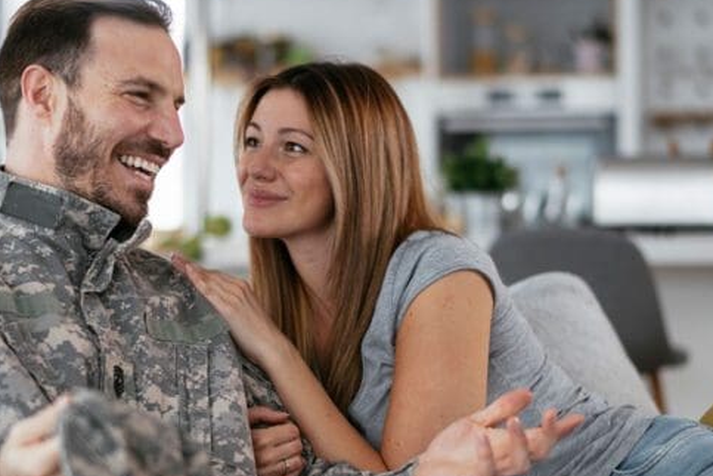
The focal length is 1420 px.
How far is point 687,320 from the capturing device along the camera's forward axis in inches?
201

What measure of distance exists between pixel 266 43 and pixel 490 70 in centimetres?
135

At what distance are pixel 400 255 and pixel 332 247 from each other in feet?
0.51

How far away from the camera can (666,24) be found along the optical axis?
806 centimetres

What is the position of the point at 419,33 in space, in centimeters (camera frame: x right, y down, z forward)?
(37, -120, 840)

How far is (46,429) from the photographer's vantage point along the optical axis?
127 cm

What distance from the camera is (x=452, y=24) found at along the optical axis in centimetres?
818

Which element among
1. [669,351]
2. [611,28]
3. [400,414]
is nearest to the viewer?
[400,414]

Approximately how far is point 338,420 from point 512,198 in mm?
3192

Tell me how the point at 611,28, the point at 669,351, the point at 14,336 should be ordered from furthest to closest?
the point at 611,28
the point at 669,351
the point at 14,336

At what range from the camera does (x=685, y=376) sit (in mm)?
5169

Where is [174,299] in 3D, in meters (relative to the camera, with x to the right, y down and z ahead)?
(-0.24, 0.08, 1.85)

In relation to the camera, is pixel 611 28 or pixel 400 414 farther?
pixel 611 28

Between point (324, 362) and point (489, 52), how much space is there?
20.0ft

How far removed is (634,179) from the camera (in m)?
5.19

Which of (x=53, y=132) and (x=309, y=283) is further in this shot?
(x=309, y=283)

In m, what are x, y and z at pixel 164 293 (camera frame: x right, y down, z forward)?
(-0.25, 0.07, 1.85)

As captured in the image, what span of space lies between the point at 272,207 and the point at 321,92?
19cm

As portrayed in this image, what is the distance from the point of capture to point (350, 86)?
2172mm

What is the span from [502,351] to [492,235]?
2813 mm

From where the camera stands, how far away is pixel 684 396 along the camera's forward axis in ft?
17.1

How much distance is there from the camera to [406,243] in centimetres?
209

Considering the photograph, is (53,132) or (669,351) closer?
(53,132)
